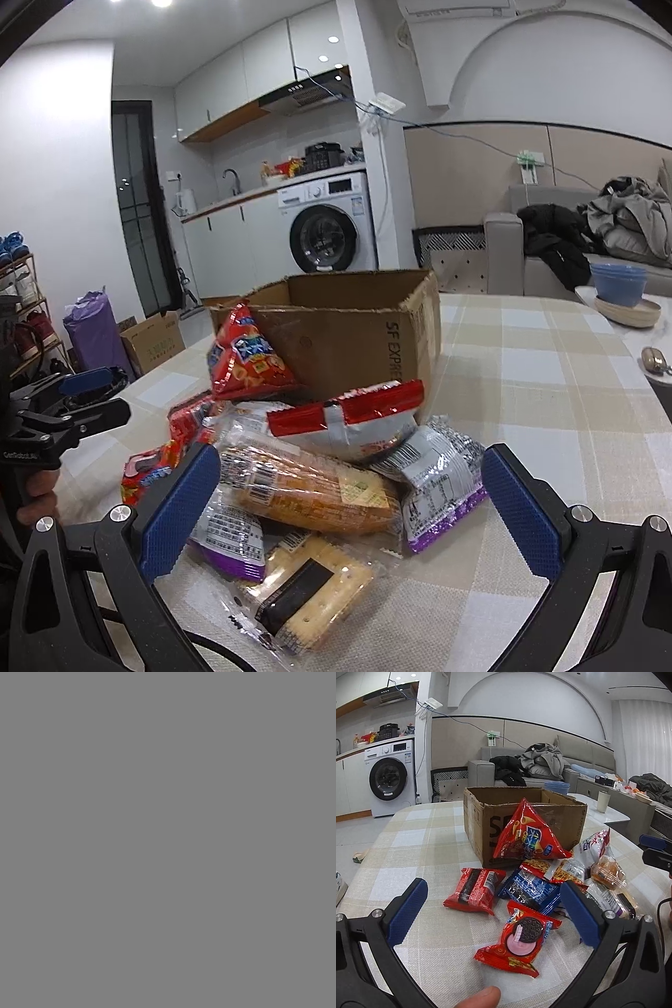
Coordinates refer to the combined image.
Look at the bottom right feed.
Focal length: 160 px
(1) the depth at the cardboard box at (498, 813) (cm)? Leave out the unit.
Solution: 27.0
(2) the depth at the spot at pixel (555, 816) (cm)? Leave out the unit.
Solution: 31.4
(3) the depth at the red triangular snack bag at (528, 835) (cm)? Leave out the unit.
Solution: 24.4
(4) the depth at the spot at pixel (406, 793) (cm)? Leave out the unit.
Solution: 178.2
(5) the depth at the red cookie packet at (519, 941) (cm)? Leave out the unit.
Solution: 16.7
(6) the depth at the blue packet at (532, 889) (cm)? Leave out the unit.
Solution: 24.0
